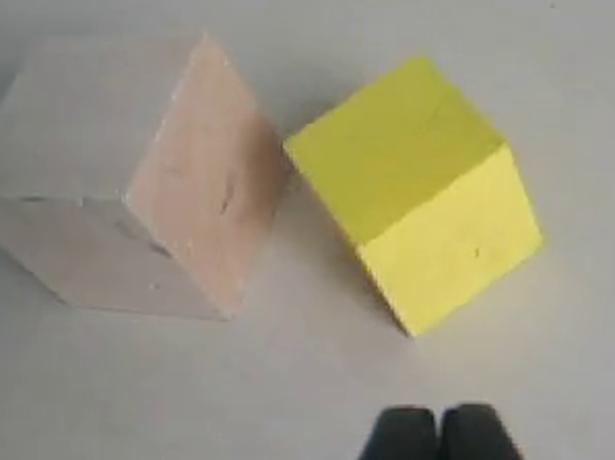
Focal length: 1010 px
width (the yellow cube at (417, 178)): 5.9 centimetres
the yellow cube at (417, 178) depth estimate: 32.7 centimetres
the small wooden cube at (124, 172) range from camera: 34.6 centimetres
